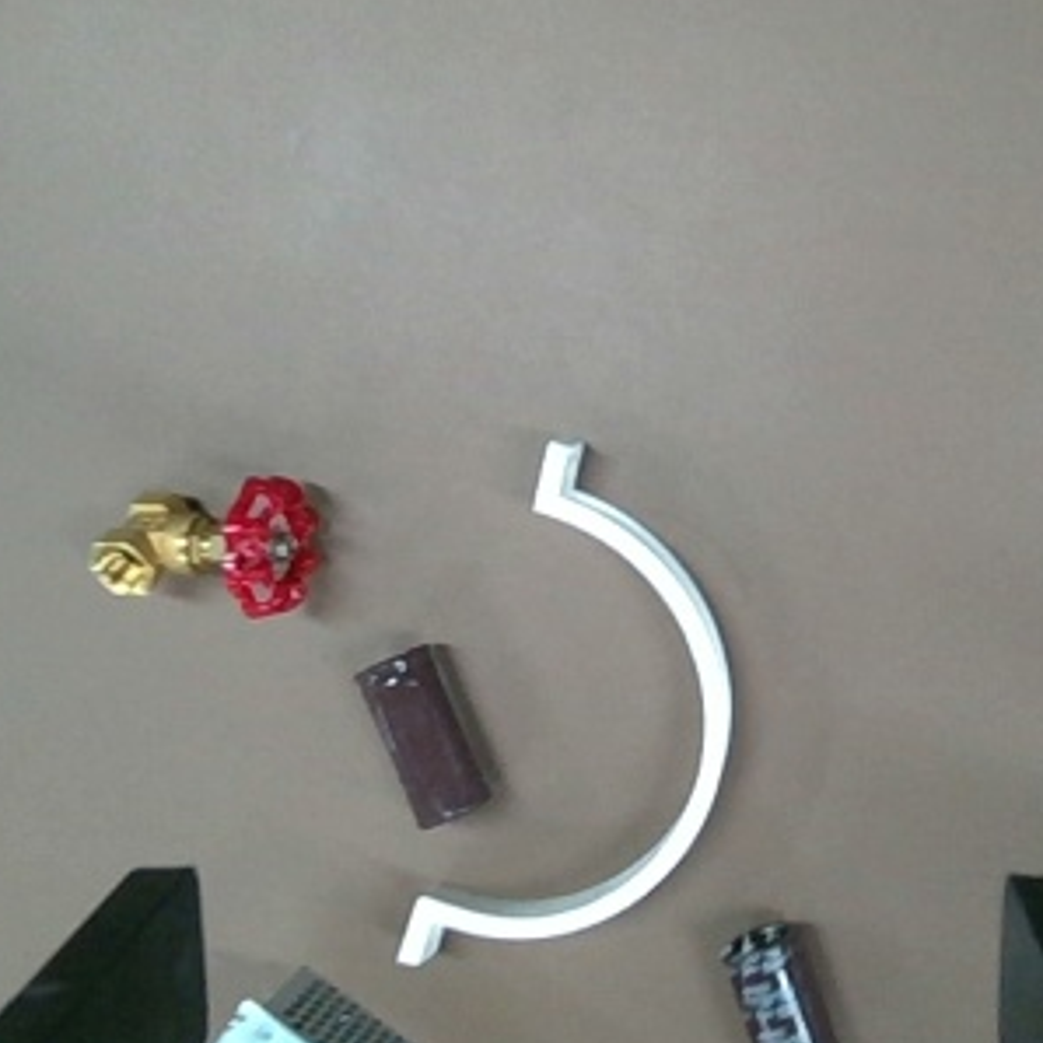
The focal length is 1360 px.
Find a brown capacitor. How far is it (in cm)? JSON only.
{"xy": [407, 691], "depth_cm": 48.5}
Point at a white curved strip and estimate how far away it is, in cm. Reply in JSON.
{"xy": [446, 911], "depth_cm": 48.6}
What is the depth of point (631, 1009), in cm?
50.2
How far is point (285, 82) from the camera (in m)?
0.51
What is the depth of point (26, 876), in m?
0.53
